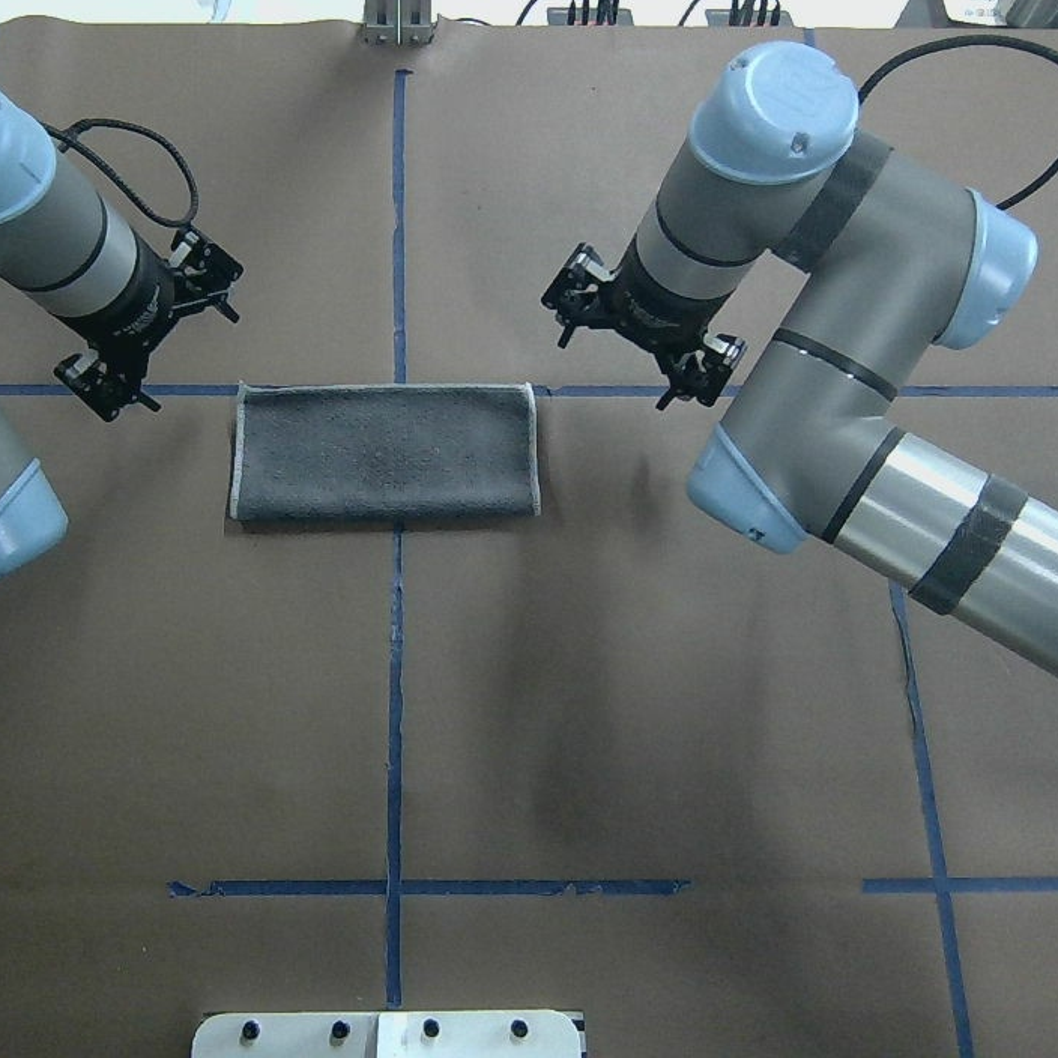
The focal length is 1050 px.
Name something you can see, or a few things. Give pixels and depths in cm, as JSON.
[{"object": "small metal cup", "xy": [1025, 2], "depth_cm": 108.2}, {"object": "aluminium frame post", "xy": [397, 9], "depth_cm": 98.9}, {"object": "white base mounting plate", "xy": [301, 1033], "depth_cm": 70.6}]
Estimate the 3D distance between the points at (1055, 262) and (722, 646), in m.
0.49
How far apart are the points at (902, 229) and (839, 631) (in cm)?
37.2
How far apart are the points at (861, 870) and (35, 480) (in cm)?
62.7
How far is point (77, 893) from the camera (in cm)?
75.4
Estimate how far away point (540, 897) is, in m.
0.76
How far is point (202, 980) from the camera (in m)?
0.73
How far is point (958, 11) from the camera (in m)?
1.09
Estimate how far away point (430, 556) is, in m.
0.85
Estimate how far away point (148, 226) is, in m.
0.95
